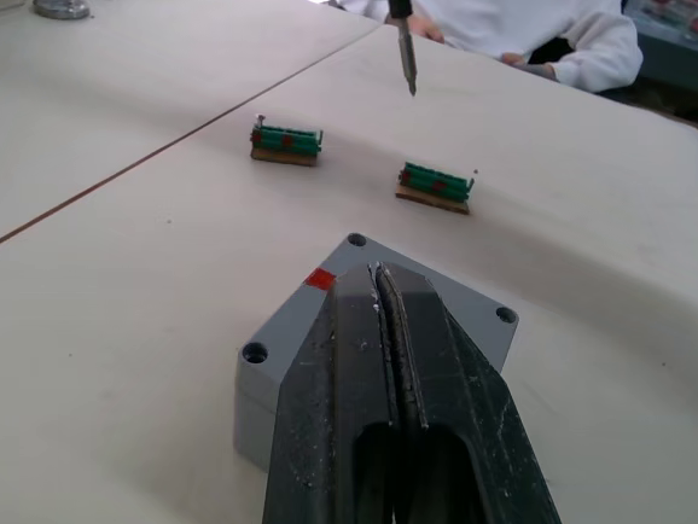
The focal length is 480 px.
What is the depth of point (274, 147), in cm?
33.0
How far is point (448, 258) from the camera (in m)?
0.282
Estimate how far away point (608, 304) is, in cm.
27.5
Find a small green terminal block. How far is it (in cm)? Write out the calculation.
Pixel: (275, 144)
Opposite edges: (251, 135), (319, 153)
Size in the image = √((319 − 251)² + (153 − 135)²) = 70 px
Physical size ≈ 4.8 cm
Depth = focal length × physical size ÷ size in the image = 480 × 4.8 ÷ 70 = 32.9 cm
